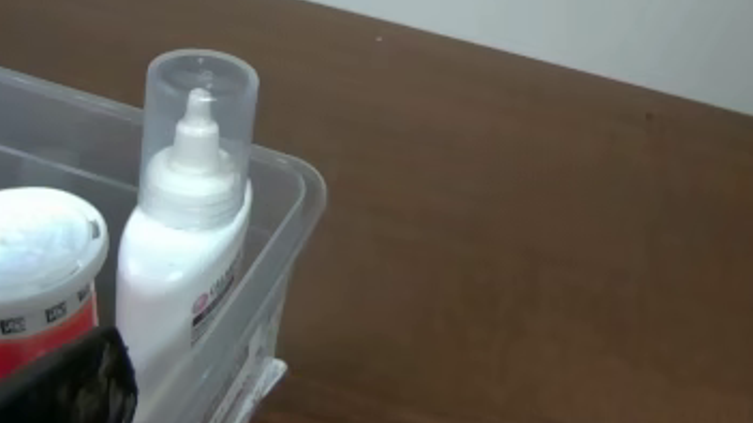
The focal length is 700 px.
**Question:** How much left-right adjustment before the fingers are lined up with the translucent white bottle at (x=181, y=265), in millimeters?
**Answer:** left: 78

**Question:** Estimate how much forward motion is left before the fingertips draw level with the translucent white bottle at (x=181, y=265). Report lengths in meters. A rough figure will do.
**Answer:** 0.08

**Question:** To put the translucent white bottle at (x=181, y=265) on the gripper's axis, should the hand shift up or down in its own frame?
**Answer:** down

